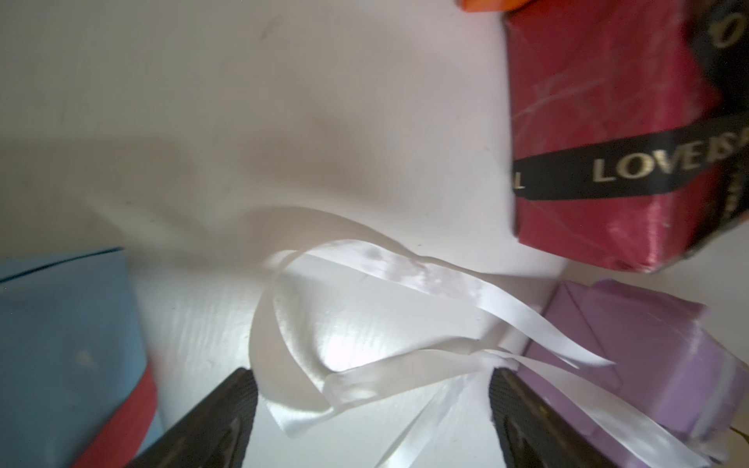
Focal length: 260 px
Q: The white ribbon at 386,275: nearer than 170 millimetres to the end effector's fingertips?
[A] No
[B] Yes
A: B
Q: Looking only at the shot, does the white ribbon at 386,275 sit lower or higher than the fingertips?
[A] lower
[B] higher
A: B
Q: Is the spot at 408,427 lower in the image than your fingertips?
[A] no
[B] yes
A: B
